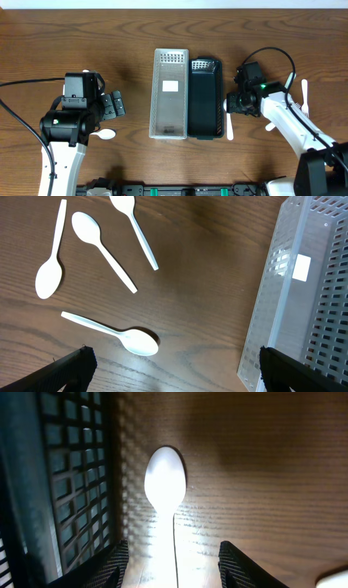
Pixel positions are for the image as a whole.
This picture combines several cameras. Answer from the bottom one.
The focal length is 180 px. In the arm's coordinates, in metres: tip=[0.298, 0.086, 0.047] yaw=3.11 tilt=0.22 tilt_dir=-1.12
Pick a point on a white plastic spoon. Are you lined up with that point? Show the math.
White plastic spoon: at (166, 484)
Going straight down, the gripper lands at: (179, 512)
Offset right in the picture ≈ -0.012 m
Offset up in the picture ≈ 0.026 m
Picture right, in the arm's axes = (cos(yaw), sin(yaw)) = (cos(3.11), sin(3.11)) = (-1.000, 0.032)
Picture up, in the arm's axes = (-sin(yaw), cos(yaw)) = (-0.032, -1.000)
Move = offset right · picture right + offset up · picture up = -0.012 · (-1.000, 0.032) + 0.026 · (-0.032, -1.000) = (0.011, -0.026) m
Goal = tip + move = (0.298, 0.086) + (0.011, -0.026) = (0.309, 0.060) m
Length of the move = √(0.011² + (-0.026)²) = 0.028 m
Lined up (within 0.02 m)? 0.028 ≥ 0.02, so no
